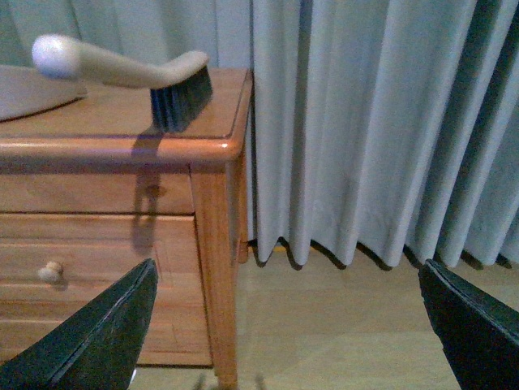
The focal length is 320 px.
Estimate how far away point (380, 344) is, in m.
0.721
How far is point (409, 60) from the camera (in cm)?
64.3
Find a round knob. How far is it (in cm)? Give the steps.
Location: (51, 272)
Edges: (50, 262), (50, 283)
Size in the image = 283 - 262 = 21 px
Actual size ~ 2.7 cm
Depth = focal length * actual size / size in the image = 320 * 2.7 / 21 = 41.1 cm
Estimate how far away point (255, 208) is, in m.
0.848
